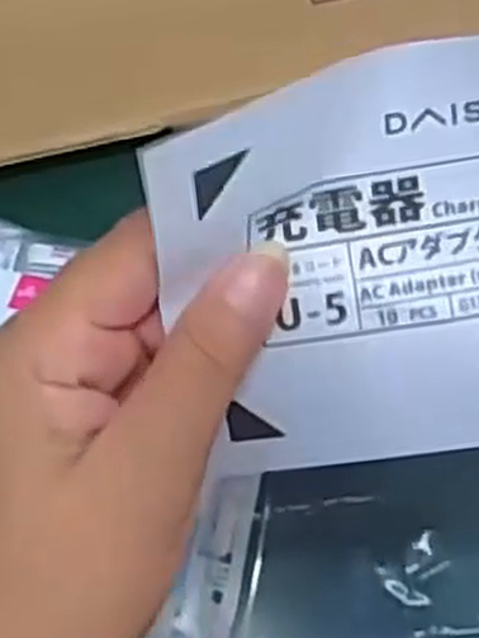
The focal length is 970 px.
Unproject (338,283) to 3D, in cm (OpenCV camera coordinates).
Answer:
(2.4, -0.9, 23.8)

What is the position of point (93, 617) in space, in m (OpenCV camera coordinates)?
(-0.032, 0.064, 0.217)

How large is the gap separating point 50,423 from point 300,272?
2.73 inches

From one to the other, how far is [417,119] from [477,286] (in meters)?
0.04

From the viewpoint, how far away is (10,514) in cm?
21.6

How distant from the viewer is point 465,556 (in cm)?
36.8

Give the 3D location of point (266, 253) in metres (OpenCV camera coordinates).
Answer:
(0.006, -0.016, 0.230)

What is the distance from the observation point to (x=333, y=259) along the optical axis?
236 mm

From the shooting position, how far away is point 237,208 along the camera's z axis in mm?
217

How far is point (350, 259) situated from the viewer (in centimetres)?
23.6

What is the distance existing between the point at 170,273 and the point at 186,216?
0.65 inches

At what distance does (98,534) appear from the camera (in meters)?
0.21

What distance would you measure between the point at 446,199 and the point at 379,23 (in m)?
0.21

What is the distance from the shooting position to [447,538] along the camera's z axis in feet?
1.22

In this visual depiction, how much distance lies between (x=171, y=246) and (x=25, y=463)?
5.7cm

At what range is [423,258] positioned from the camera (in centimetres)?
23.7

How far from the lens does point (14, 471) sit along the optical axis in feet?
0.71
